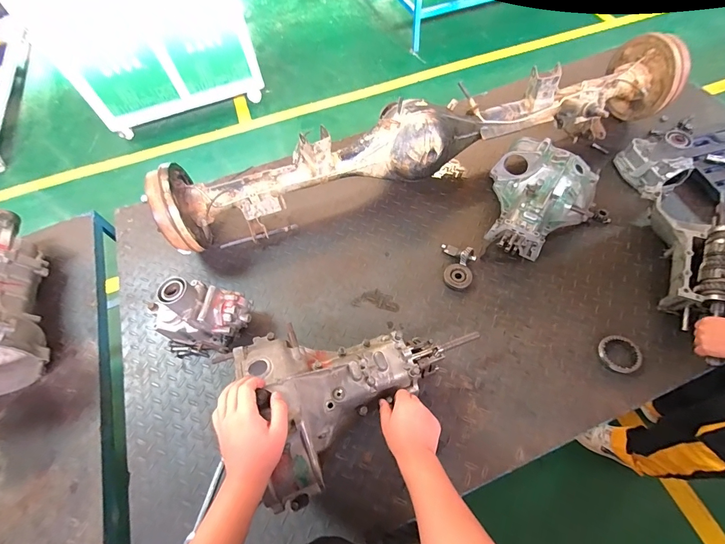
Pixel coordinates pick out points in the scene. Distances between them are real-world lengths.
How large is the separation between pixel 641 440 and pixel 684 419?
0.819 feet

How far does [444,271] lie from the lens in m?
0.933

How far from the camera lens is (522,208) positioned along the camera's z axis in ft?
2.943

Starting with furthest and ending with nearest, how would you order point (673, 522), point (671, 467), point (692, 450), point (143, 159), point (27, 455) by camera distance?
1. point (143, 159)
2. point (673, 522)
3. point (671, 467)
4. point (692, 450)
5. point (27, 455)

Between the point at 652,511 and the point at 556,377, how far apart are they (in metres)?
0.994

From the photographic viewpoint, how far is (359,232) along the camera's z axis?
102.5 cm

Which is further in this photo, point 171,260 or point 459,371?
point 171,260

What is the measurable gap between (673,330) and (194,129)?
9.412 feet

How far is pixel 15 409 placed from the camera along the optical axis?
0.830 metres

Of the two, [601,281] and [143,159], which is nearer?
[601,281]

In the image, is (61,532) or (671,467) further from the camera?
(671,467)

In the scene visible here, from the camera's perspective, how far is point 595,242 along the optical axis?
0.958 meters

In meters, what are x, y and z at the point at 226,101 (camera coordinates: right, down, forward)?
(-0.990, -1.239, 2.500)

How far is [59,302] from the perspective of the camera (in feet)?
3.231

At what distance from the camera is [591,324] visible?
0.847m

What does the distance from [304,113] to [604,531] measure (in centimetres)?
273.8

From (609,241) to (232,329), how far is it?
1.031 metres

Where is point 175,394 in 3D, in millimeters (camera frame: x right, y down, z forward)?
(-450, 295, 824)

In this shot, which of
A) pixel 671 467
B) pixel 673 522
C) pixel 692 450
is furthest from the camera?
pixel 673 522

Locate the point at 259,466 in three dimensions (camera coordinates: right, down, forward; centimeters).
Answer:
(-13.3, 25.2, 44.4)

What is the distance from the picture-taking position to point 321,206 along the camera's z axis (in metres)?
1.112

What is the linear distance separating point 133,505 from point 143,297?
507 millimetres

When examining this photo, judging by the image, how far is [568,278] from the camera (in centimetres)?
90.9
